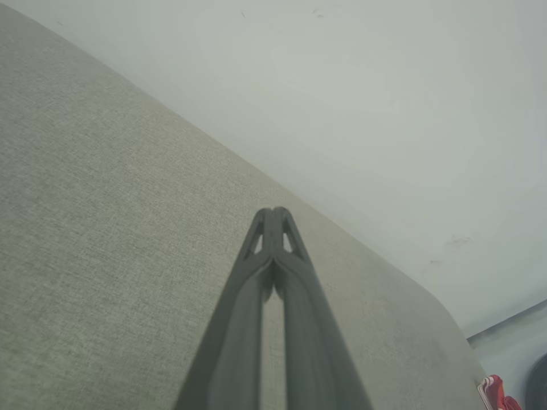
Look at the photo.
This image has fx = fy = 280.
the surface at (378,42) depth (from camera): 20.6 inches
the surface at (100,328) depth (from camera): 6.8 inches
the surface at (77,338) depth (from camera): 6.4 inches
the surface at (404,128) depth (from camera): 24.3 inches
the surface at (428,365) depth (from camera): 14.9 inches
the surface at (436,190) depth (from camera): 27.8 inches
